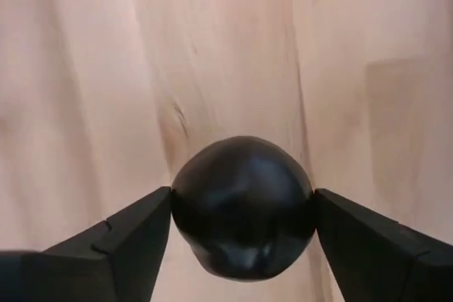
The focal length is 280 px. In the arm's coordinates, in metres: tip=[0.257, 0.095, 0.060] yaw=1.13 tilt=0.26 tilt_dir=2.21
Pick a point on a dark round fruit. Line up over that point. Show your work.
Dark round fruit: pixel (243, 204)
Going straight down, the gripper lands at: (248, 197)
Gap right in the picture ≈ -0.006 m
Gap up in the picture ≈ 0.003 m
Picture right, in the arm's axes = (cos(yaw), sin(yaw)) = (cos(1.13), sin(1.13)) = (0.427, 0.904)
Picture up, in the arm's axes = (-sin(yaw), cos(yaw)) = (-0.904, 0.427)
Move = gap right · picture right + gap up · picture up = -0.006 · (0.427, 0.904) + 0.003 · (-0.904, 0.427) = (-0.005, -0.004) m
Target = tip + move = (0.257, 0.095) + (-0.005, -0.004) = (0.252, 0.091) m
Length of the move = √((-0.005)² + (-0.004)²) = 0.006 m
Already lined up (within 0.02 m)? 0.006 < 0.02, so yes
